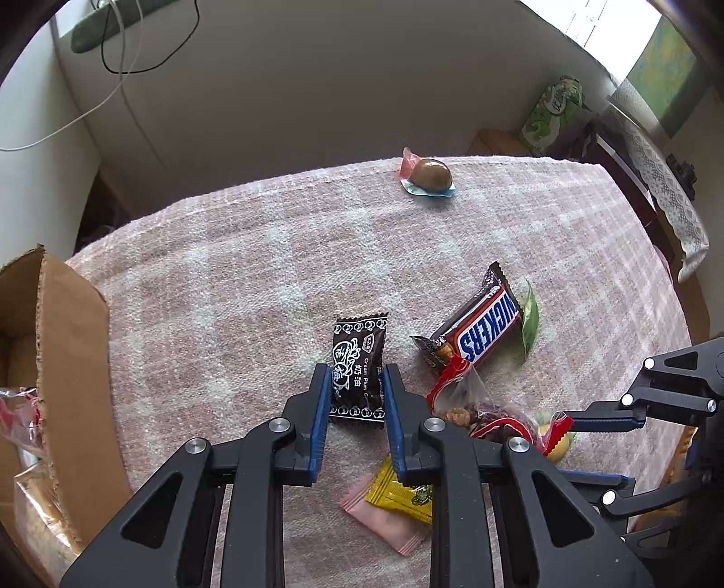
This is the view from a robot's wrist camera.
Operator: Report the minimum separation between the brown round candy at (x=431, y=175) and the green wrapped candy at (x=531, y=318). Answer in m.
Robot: approx. 0.081 meters
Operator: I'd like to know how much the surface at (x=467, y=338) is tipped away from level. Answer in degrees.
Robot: approx. 5 degrees
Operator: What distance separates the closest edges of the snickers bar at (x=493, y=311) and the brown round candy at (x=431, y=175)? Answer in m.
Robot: approx. 0.063 meters
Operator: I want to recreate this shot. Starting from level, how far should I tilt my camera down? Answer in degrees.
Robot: approx. 66 degrees
